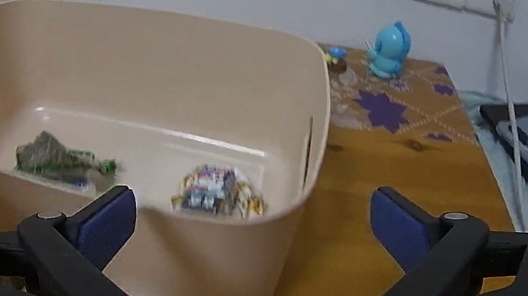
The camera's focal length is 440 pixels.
<question>Going by the picture, should the blue figurine be shifted left or right to make it more off-centre?</question>
<answer>Right.</answer>
<question>If only the right half of the picture were kept, would the blue figurine be cropped out?</question>
<answer>No.</answer>
